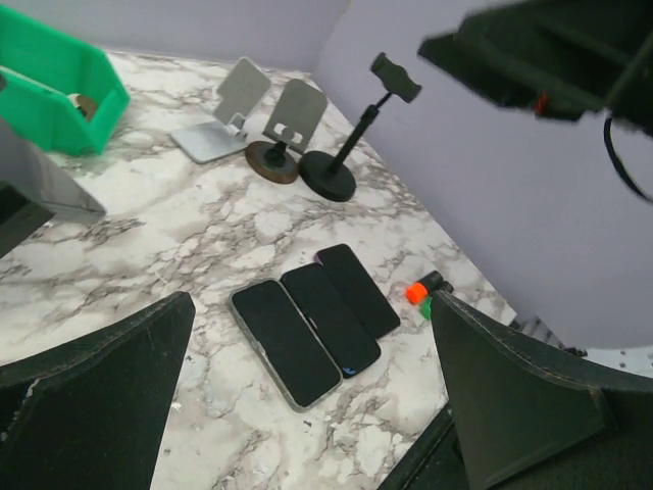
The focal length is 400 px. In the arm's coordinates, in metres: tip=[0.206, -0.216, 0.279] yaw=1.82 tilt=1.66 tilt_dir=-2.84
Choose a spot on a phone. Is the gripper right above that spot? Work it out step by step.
Phone: pixel (352, 347)
Where the gripper would land: (154, 485)
Gap right in the picture ≈ 0.182 m
Gap up in the picture ≈ 0.173 m
Picture right, in the arm's axes = (cos(yaw), sin(yaw)) = (cos(1.82), sin(1.82)) = (-0.247, 0.969)
Picture up, in the arm's axes = (-sin(yaw), cos(yaw)) = (-0.969, -0.247)
Move = gap right × picture right + gap up × picture up = 0.182 × (-0.247, 0.969) + 0.173 × (-0.969, -0.247) = (-0.213, 0.134) m
Goal = tip + move = (0.206, -0.216) + (-0.213, 0.134) = (-0.007, -0.082) m
Distance to move = √((-0.213)² + 0.134²) = 0.252 m
Lined up (within 0.02 m)? 0.252 ≥ 0.02, so no
